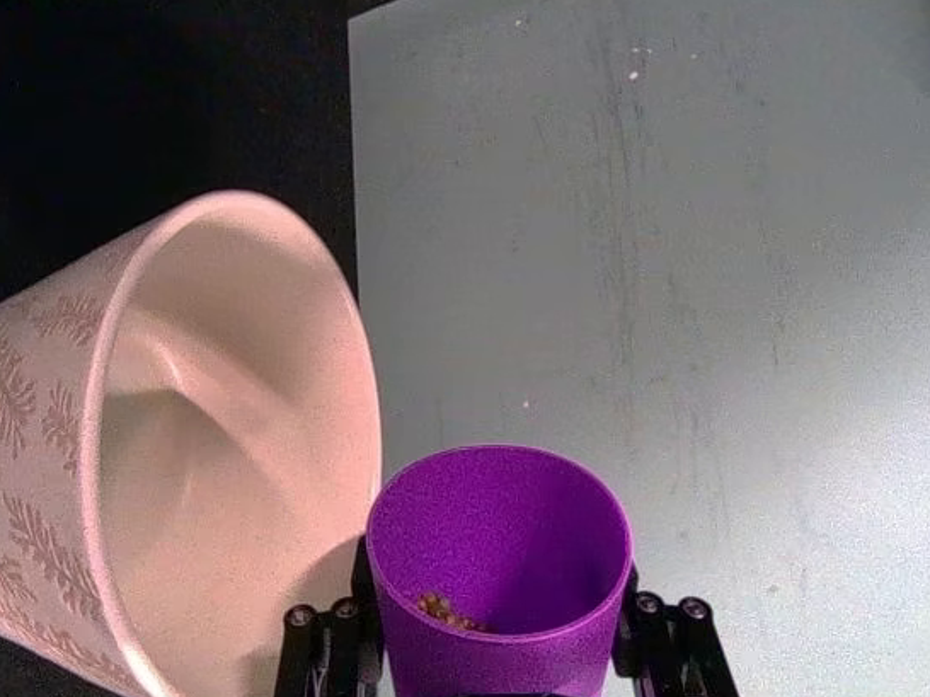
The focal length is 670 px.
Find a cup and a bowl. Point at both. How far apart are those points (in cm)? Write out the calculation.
Cup: pixel (498, 566), depth ≈ 15.9 cm
Bowl: pixel (19, 413), depth ≈ 13.2 cm
Offset in the image plane ≈ 10.5 cm
Depth offset = 15.9 − 13.2 = 2.7 cm
Straight-line distance = √(offset in the image plane² + depth offset²) = √(10.5² + 2.7²) = 10.8 cm
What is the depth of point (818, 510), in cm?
59.0
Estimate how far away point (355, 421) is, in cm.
23.9
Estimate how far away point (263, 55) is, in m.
0.344
